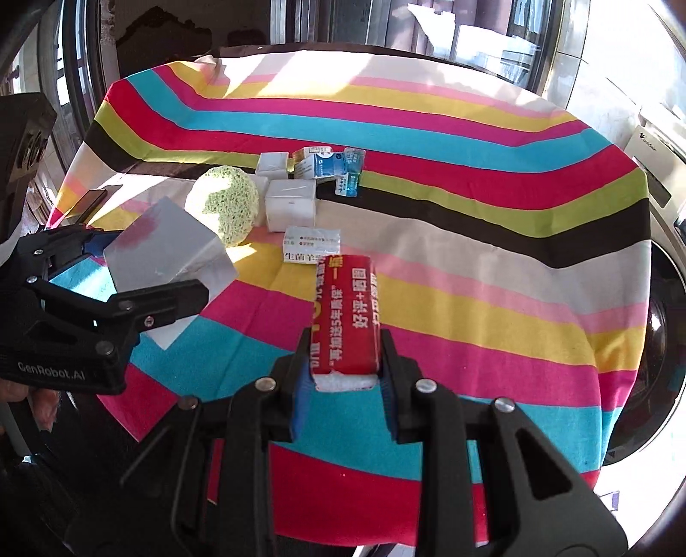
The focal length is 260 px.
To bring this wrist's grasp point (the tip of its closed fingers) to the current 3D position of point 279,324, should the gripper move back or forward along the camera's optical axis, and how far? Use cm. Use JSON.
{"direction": "forward", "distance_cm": 6.9}

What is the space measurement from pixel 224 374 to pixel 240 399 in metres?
0.118

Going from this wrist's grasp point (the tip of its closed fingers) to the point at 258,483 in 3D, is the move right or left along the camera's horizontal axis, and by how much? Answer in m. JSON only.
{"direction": "left", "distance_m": 0.021}

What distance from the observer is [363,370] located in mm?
99

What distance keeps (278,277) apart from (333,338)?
13.7 centimetres

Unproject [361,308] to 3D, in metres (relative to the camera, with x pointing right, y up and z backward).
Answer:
(0.006, -0.016, -0.114)

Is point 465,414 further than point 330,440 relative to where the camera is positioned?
No

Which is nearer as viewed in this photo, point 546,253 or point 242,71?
point 546,253

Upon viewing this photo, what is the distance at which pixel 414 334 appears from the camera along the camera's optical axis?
0.651 ft

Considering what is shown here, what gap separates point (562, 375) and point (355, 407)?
192mm

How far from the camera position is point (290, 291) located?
220 millimetres

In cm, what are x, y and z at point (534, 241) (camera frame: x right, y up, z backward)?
(23.5, 3.7, -27.2)

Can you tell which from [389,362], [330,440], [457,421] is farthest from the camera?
[330,440]

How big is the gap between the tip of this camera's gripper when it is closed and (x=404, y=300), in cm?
10.3

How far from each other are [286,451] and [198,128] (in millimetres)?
552

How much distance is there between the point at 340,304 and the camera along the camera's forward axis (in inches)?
4.52

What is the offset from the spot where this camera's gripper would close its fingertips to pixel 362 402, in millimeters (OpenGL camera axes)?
(9, -51, -30)

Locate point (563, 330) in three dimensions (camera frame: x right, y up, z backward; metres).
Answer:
(0.219, -0.061, -0.196)

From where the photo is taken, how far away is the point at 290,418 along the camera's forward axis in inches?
2.76

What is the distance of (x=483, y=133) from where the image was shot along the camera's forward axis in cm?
35.9

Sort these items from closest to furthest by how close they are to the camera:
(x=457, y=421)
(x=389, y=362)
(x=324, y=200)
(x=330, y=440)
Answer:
(x=457, y=421) < (x=389, y=362) < (x=330, y=440) < (x=324, y=200)

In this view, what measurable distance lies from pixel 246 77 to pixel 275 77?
0.224ft

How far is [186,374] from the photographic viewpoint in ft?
0.538

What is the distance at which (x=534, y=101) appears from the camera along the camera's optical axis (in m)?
0.306

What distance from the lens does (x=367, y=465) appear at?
13.2cm

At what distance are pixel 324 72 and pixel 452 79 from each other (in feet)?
0.826

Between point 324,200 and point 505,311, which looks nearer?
point 505,311
